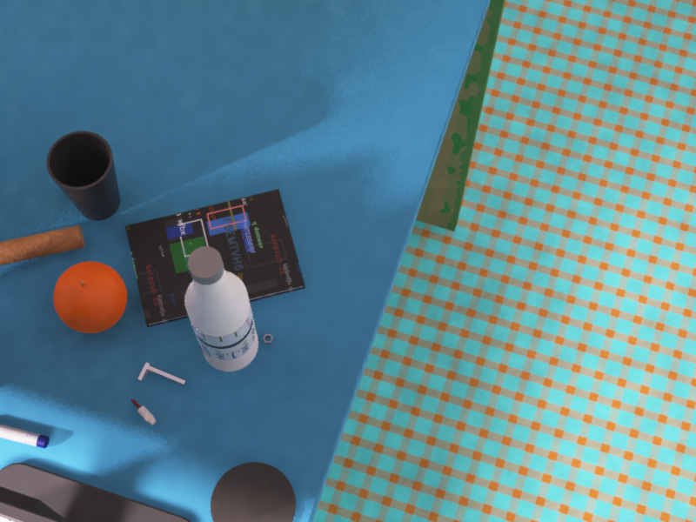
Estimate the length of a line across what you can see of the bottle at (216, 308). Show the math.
Actual size ≈ 5.7 cm
Edges: (190, 318), (247, 298)
Size in the image = √((247 - 190)² + (318 - 298)²) = 60 px
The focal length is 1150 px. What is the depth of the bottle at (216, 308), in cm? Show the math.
Distance = focal length × actual size / size in the image = 1150 × 5.7 / 60 = 109.2 cm
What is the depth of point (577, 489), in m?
2.020
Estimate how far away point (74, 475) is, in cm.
116.8
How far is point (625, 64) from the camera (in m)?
2.346
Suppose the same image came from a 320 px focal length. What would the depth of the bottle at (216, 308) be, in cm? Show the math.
Distance = focal length × actual size / size in the image = 320 × 5.7 / 60 = 30.4 cm
